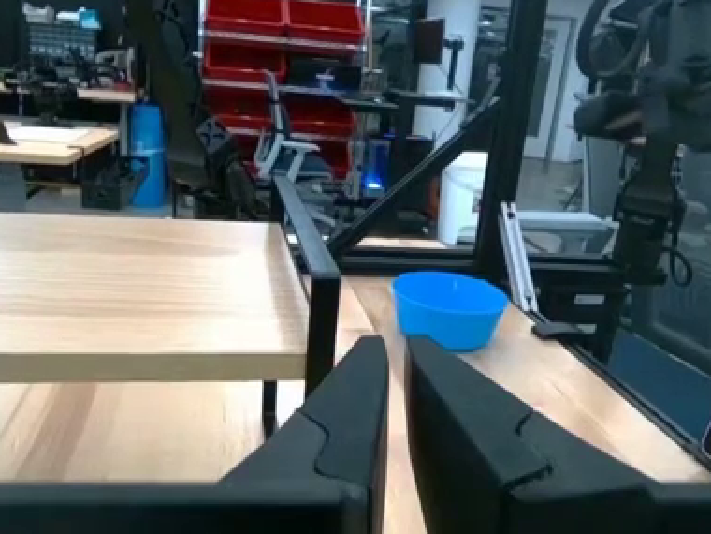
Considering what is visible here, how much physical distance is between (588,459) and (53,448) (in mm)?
417

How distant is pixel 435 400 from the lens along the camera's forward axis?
0.084 m

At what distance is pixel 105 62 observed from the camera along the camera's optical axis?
12.628ft

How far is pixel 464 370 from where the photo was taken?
89 millimetres

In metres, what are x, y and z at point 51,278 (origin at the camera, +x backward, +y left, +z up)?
(-0.279, 0.142, -0.005)

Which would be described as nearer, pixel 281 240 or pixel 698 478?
pixel 281 240

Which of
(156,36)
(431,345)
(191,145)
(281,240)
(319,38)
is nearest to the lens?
(431,345)

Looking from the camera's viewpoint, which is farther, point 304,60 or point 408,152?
point 304,60

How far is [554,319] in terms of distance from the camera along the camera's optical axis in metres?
0.852

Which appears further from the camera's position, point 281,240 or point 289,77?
point 289,77

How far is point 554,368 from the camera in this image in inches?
23.29

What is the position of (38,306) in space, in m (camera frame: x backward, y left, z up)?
(-0.248, 0.132, -0.016)

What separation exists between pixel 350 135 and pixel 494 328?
3.852 metres

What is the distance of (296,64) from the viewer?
4152 mm

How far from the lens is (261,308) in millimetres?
270

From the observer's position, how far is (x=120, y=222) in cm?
37.6

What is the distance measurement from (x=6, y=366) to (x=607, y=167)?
1460 millimetres

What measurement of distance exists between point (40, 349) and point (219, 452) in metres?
0.219

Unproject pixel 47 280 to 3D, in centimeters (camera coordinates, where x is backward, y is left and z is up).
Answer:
(-27.6, 14.2, -0.6)

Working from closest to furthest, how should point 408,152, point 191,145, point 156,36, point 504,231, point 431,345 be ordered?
point 431,345 < point 156,36 < point 191,145 < point 504,231 < point 408,152

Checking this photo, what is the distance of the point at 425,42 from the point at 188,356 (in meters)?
3.632

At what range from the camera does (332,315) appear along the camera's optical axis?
22.7 centimetres

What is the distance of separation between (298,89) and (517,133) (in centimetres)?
354.3
